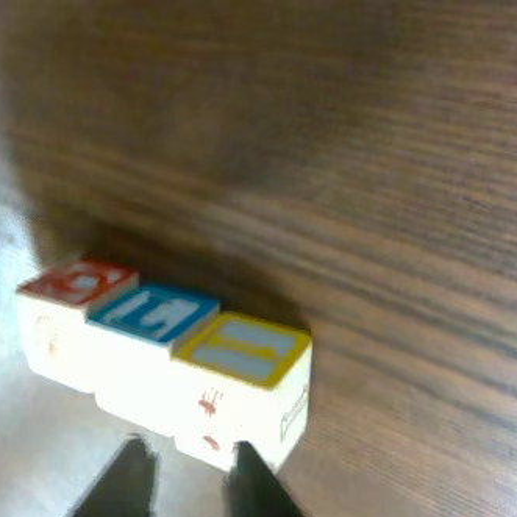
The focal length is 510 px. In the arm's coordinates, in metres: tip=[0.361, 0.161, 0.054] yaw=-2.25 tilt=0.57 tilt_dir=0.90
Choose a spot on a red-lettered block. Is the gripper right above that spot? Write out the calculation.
Red-lettered block: at (83, 283)
Spot straight below the gripper: (277, 361)
Error right in the picture ~ -0.070 m
Error up in the picture ~ 0.001 m
Picture right, in the arm's axes = (cos(yaw), sin(yaw)) = (cos(-2.25), sin(-2.25)) = (-0.628, -0.778)
Picture up, in the arm's axes = (-sin(yaw), cos(yaw)) = (0.778, -0.628)
Move = error right * picture right + error up * picture up = -0.070 * (-0.628, -0.778) + 0.001 * (0.778, -0.628) = (0.045, 0.054) m
Target = tip + move = (0.361, 0.161) + (0.045, 0.054) = (0.406, 0.215) m
Length of the move = sqrt(0.045**2 + 0.054**2) = 0.070 m
Lined up (within 0.02 m)? 0.070 >= 0.02, so no
